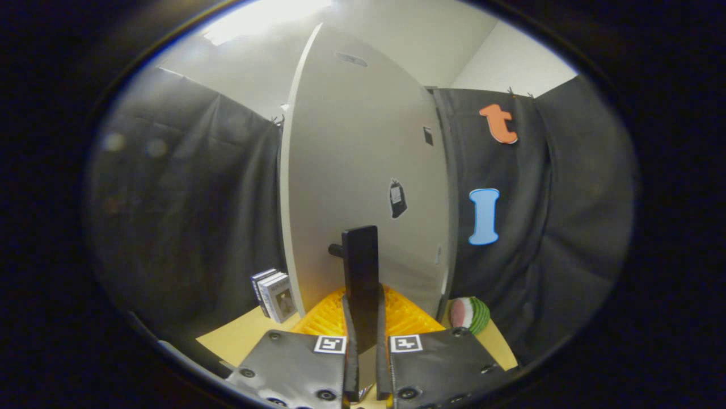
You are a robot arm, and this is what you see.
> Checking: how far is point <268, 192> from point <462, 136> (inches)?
Looks like 41.1 in.
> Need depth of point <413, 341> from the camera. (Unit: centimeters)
Approximately 6.2 cm.
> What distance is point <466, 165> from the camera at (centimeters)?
The depth is 73.0 cm.
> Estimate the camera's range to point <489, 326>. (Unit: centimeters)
Depth: 45.8 cm.
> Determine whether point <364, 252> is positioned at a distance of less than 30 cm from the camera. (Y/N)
Y.
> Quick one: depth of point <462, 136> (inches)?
27.9 in.
